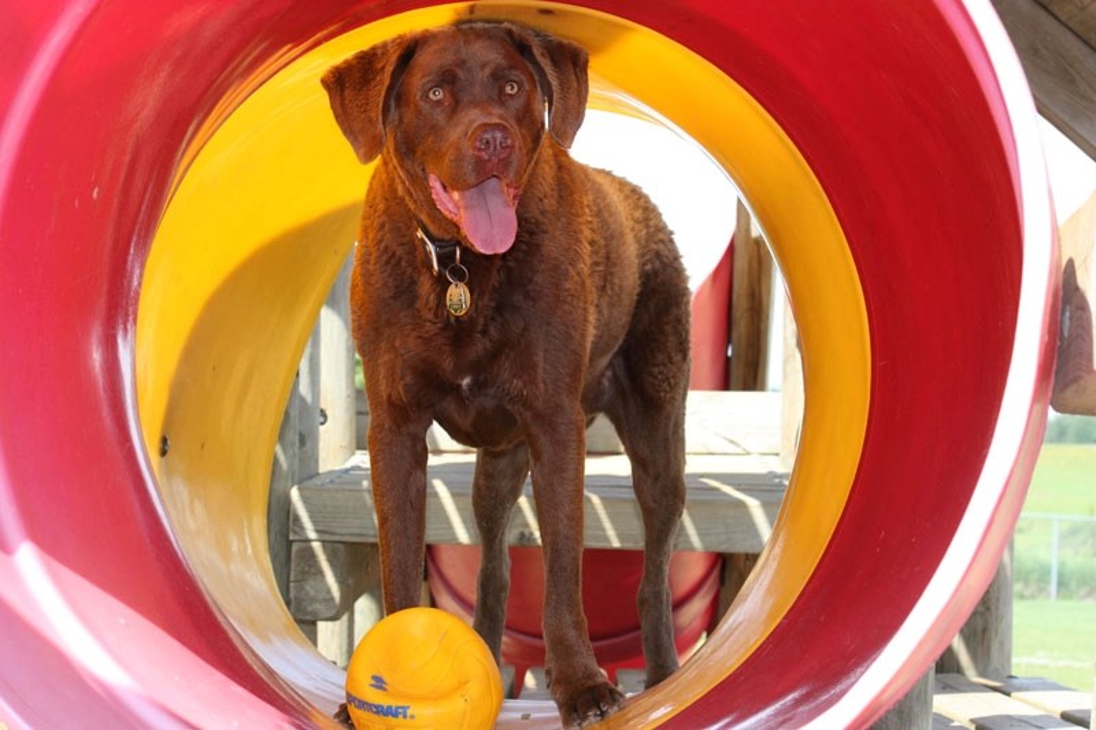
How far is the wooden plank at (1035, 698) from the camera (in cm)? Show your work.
Endpoints: (990, 684), (1091, 719)
Physical size ≈ 36.3 cm
Size in the image = sqrt((1091 - 990)^2 + (719 - 684)^2) = 107 px
Focal length ≈ 1320 px
Distance from the camera = focal length * physical size / size in the image = 1320 * 36.3 / 107 = 447.8 cm
